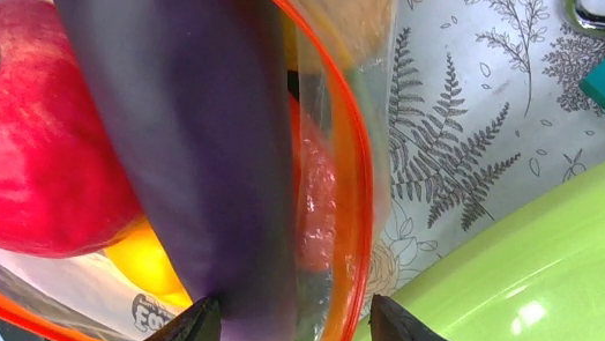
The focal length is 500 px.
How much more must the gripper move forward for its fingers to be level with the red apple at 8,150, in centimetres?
1.5 cm
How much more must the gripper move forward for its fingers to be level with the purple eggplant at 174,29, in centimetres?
1.1 cm
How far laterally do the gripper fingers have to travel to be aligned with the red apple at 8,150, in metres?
0.071 m to the left
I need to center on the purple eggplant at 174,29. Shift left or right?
left
